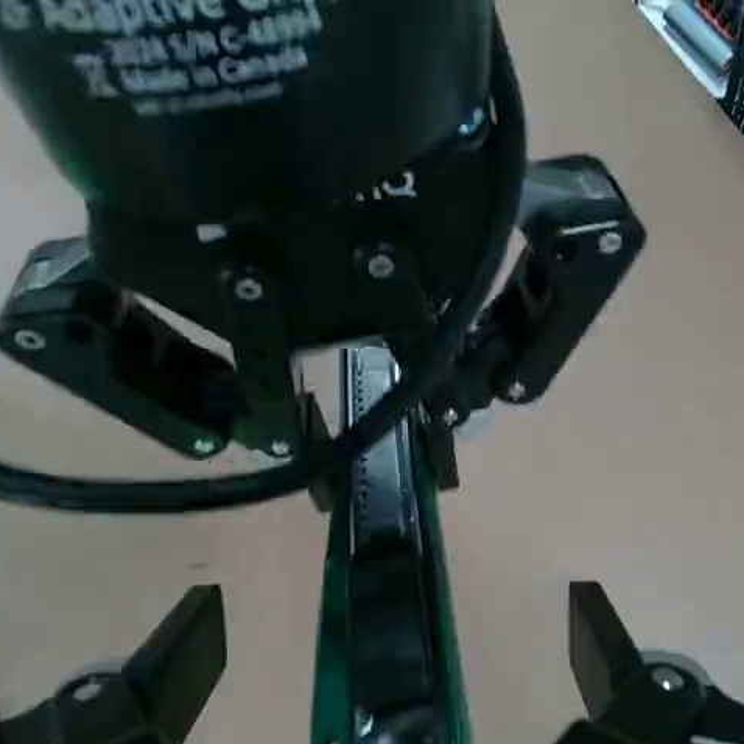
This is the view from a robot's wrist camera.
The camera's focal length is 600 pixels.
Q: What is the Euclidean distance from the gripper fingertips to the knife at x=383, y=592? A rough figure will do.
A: Roughly 1 inch.
